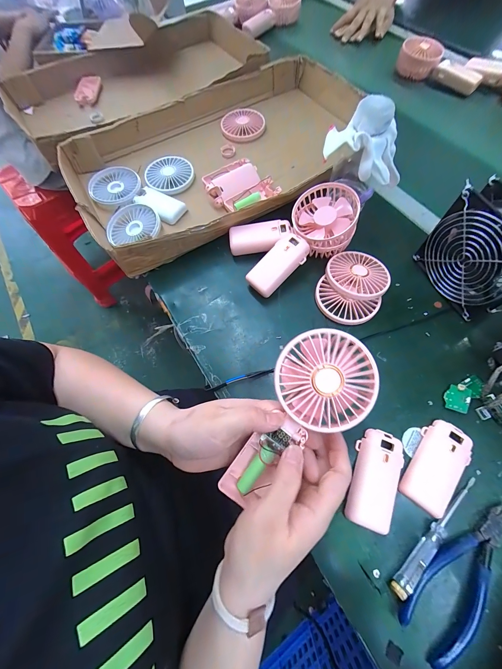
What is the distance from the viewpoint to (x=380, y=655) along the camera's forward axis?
0.762 ft

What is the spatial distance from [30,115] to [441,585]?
995mm

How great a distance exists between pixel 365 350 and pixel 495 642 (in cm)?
28.4

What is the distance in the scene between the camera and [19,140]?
66.6cm

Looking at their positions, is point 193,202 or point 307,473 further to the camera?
point 193,202

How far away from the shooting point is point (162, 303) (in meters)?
0.38

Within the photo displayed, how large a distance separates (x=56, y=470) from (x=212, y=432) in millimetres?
117

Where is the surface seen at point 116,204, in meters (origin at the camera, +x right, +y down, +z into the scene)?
(-0.227, -0.218, 0.438)

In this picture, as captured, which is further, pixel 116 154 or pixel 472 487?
pixel 116 154

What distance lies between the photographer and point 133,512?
225mm

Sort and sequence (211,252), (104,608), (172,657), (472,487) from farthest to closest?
1. (211,252)
2. (472,487)
3. (172,657)
4. (104,608)

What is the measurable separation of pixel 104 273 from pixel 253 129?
0.79m

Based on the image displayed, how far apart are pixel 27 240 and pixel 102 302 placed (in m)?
0.51

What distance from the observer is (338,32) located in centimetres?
67.9

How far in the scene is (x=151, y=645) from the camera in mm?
185

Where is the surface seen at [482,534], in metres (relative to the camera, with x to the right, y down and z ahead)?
(0.225, 0.195, 0.253)

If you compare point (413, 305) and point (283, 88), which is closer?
point (413, 305)

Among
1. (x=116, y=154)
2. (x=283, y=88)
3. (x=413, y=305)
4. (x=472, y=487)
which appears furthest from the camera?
(x=283, y=88)

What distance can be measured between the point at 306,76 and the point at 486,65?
0.37 m

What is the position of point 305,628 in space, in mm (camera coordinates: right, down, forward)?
(157, 854, 757)

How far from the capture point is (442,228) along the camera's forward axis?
1.086 feet

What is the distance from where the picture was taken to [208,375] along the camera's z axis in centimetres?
33.9

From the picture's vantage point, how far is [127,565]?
20.0 cm
